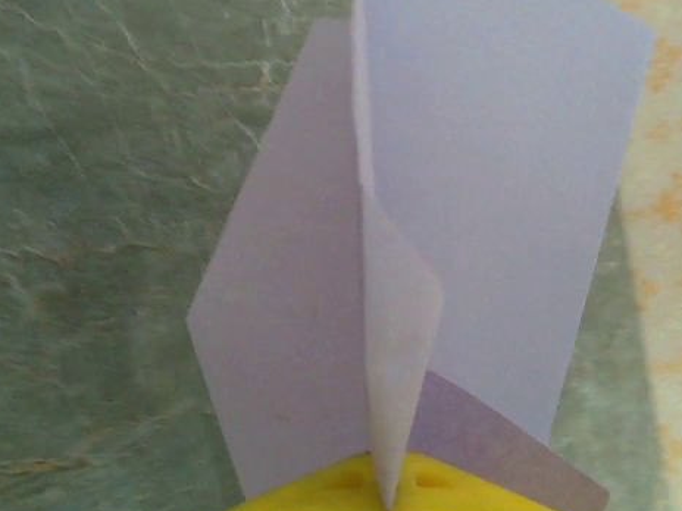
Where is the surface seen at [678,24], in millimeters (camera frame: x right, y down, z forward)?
(316, -217, 512)

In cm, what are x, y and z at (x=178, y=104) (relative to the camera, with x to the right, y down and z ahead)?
(-5.4, -5.1, 20.0)

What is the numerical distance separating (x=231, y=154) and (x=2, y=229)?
79mm

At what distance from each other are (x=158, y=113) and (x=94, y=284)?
0.200 ft

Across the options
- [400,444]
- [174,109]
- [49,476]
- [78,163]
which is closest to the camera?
[400,444]

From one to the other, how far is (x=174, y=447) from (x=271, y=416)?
0.030 metres

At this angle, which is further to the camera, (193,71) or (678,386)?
(678,386)

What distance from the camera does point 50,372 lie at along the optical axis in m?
0.156

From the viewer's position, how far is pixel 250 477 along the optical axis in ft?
0.602

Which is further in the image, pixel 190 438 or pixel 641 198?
pixel 641 198

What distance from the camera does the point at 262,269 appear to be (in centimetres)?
20.1

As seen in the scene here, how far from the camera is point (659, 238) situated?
0.500 metres

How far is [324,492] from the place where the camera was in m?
0.076

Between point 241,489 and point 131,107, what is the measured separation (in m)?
0.126

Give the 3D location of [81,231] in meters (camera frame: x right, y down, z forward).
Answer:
(-0.073, -0.007, 0.169)

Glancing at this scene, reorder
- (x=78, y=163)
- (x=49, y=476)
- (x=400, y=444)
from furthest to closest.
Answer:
(x=78, y=163) → (x=49, y=476) → (x=400, y=444)

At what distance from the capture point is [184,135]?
0.653 ft

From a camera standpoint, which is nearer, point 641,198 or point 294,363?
point 294,363

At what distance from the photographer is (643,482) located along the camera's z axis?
38.9 cm

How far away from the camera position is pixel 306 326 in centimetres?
19.7

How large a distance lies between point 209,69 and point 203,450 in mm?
131

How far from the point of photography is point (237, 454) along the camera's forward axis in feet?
0.604

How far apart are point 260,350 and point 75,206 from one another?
0.070 meters
